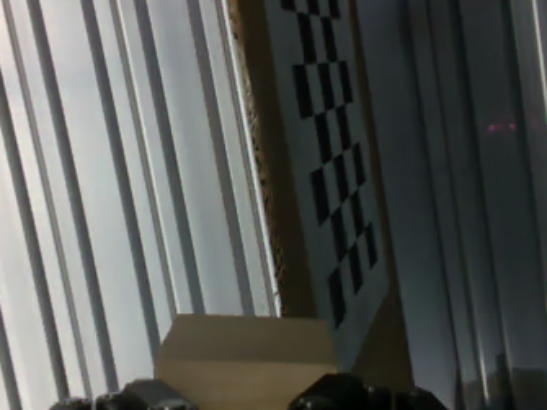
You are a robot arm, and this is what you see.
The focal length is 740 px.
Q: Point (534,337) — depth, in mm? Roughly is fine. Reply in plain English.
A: About 621 mm.
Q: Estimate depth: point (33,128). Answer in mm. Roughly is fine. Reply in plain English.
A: That's 568 mm.
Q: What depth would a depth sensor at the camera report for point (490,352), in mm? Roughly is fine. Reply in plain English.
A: Estimated at 620 mm.
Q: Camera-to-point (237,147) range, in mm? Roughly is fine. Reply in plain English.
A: Estimated at 581 mm.
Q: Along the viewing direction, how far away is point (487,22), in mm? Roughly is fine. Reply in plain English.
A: Somewhere near 580 mm.
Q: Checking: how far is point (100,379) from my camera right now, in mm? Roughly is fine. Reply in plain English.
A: 601 mm or so.
